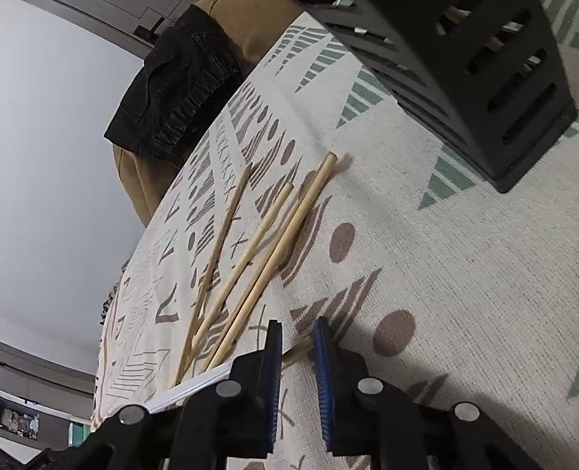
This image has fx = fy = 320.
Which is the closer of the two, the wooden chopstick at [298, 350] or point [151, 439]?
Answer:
Point [151, 439], by the look of it.
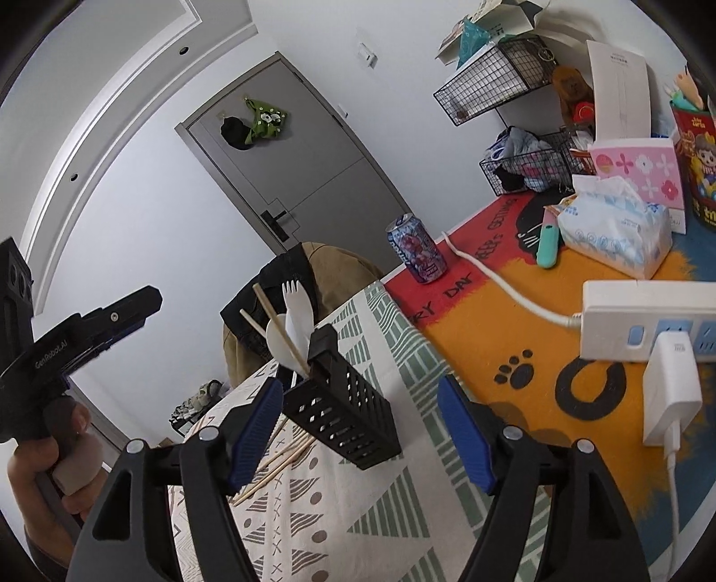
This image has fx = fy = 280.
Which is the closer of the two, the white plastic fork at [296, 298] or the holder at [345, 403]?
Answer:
The holder, by the look of it.
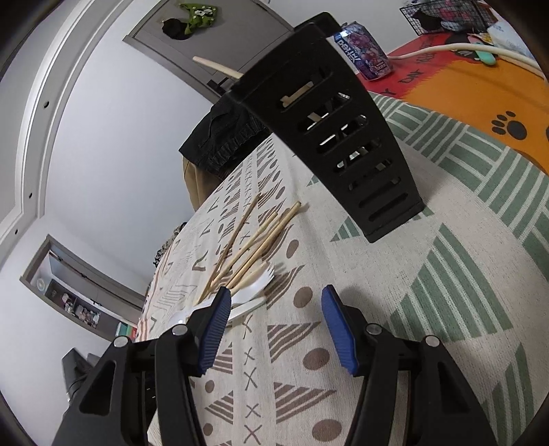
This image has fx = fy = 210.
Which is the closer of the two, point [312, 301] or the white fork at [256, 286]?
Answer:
Point [312, 301], by the look of it.
